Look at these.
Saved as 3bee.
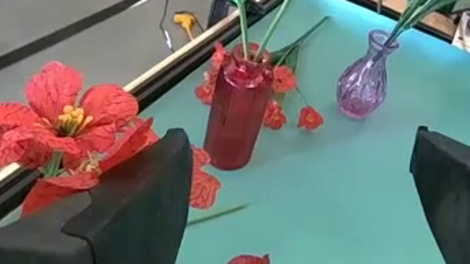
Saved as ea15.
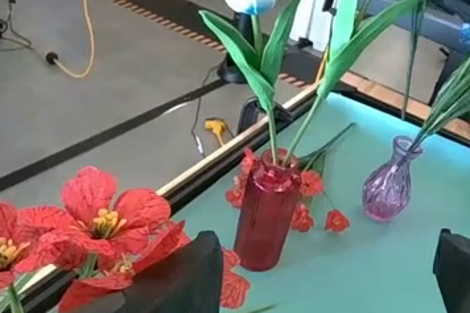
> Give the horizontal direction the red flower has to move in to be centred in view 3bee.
left
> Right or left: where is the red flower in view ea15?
right
